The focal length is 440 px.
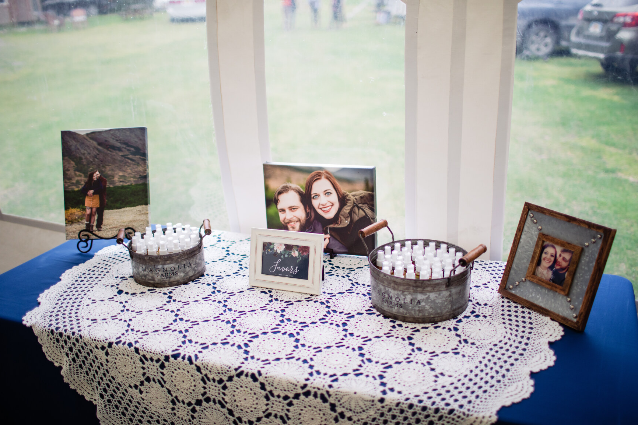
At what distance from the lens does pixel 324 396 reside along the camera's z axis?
1.06m

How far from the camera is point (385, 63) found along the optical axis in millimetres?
1744

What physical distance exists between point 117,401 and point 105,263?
2.00ft

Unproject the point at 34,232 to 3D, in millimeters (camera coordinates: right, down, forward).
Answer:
(-1803, 129, 2790)

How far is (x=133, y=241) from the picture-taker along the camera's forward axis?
155 cm

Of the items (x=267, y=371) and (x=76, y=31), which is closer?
(x=267, y=371)

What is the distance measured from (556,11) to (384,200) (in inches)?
37.0

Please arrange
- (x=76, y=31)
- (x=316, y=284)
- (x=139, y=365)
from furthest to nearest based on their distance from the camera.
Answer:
1. (x=76, y=31)
2. (x=316, y=284)
3. (x=139, y=365)

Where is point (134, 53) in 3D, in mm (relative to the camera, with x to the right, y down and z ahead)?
(-916, -788, 2191)

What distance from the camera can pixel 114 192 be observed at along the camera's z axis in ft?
5.68

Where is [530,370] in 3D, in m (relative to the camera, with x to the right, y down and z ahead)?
(0.51, 0.38, 1.07)

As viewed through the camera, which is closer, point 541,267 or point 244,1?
point 541,267

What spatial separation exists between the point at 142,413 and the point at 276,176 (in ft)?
2.89

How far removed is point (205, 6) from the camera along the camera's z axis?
1800 millimetres

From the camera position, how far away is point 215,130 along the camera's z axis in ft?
6.04

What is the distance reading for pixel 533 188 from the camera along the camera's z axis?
181 cm

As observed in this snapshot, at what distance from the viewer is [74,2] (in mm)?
2192

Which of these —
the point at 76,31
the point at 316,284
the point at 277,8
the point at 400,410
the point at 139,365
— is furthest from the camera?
the point at 76,31

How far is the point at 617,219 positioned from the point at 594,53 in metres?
0.65

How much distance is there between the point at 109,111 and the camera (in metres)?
2.35

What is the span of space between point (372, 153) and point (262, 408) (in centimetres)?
124

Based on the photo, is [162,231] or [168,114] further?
[168,114]

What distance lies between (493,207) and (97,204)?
151 cm
